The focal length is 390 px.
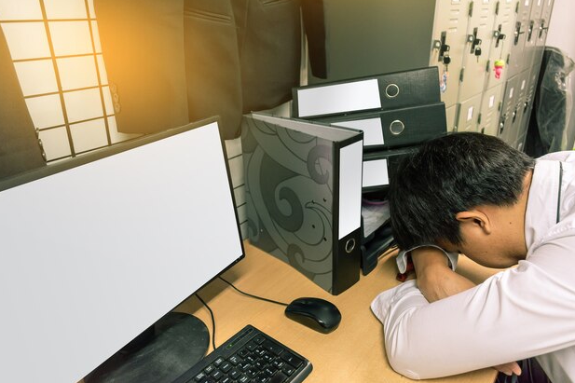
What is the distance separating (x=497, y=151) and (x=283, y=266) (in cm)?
58

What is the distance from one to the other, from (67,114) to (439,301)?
2.69 feet

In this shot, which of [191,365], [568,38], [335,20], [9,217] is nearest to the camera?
[9,217]

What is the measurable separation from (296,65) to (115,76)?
0.54 metres

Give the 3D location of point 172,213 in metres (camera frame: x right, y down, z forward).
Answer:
(-0.20, 0.04, 0.70)

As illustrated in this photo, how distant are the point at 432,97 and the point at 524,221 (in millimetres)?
442

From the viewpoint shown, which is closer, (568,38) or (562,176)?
(562,176)

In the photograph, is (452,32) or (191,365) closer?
(191,365)

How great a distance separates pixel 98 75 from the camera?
2.76ft

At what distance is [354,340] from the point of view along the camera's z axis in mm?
797

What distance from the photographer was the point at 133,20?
0.77 metres

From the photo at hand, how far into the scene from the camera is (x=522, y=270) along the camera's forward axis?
0.65 meters

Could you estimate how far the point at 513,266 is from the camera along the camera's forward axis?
92cm

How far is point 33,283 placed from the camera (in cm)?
51

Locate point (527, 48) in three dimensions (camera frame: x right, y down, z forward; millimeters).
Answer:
(1464, -872, 2410)

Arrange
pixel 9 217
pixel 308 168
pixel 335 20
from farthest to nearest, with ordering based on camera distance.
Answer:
pixel 335 20
pixel 308 168
pixel 9 217

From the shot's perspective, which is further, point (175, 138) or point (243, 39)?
point (243, 39)

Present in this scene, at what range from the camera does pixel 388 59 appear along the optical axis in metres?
1.26

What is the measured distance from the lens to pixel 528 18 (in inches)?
90.6

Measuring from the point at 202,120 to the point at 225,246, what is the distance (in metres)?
0.27

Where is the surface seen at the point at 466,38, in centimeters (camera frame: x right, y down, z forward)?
(70, -60, 154)

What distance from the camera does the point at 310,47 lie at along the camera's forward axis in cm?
121

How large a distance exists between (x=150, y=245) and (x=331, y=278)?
1.41ft
